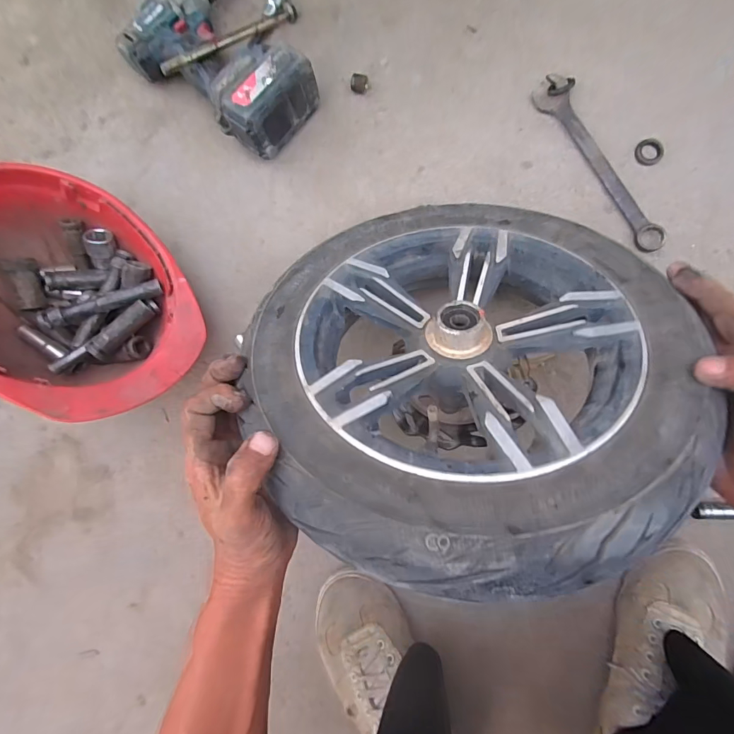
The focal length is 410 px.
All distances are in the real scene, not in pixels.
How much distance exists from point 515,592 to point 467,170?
46.5 cm

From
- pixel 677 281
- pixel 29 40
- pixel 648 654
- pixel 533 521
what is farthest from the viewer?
pixel 29 40

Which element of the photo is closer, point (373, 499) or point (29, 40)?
point (373, 499)

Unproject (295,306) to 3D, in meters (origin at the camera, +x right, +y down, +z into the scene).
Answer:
(-0.065, -0.056, 0.375)

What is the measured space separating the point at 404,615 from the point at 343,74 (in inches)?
26.58

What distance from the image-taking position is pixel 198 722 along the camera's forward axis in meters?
0.263

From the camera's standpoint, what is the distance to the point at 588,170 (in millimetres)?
484

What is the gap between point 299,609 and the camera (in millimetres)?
507

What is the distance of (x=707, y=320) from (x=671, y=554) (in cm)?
27.1

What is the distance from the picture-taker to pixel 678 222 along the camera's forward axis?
47.3 centimetres

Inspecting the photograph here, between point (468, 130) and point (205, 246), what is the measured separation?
0.368m

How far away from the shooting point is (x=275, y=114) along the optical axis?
1.561 ft

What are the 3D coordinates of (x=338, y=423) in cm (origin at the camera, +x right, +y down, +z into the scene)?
(-2.0, 4.0, 29.1)

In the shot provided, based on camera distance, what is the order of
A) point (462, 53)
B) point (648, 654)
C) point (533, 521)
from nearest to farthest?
point (533, 521), point (648, 654), point (462, 53)

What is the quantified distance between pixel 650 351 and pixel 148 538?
60.7 cm

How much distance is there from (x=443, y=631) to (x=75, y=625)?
46.0 cm

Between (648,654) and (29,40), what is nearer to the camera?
(648,654)

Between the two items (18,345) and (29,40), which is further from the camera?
(29,40)

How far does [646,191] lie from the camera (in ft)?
1.568

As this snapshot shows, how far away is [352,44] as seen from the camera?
52.8 centimetres

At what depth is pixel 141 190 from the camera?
0.555 meters

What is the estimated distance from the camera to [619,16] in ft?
1.610

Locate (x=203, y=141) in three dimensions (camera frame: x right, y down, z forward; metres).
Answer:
(-0.220, -0.303, 0.550)
